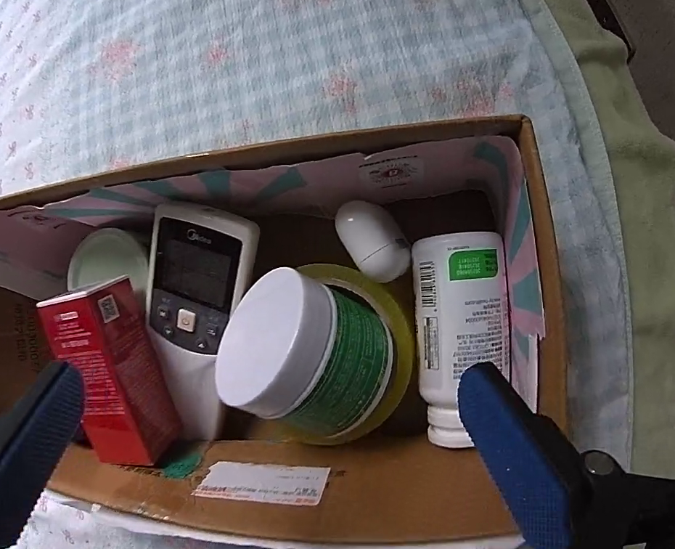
Would you say pixel 109,230 or pixel 135,21 is farther from the camera?
Options: pixel 109,230 | pixel 135,21

pixel 135,21

At what distance from the camera does pixel 357,65 appear?
Options: 26.7 cm | 12.8 cm

26.7 cm

Report the point-to-point distance between pixel 405,227 and pixel 492,440.
Options: 29.3 cm | 17.3 cm

17.3 cm

Verify: pixel 271,464 has smaller depth from the camera than pixel 492,440.
Options: No | Yes

No

Let me know whether pixel 405,227 is farther from the camera than 30 cm.
Options: No | Yes

No

Give me the depth of pixel 172,212.
Options: 10.7 cm | 44.7 cm | 5.2 cm | 21.9 cm

21.9 cm

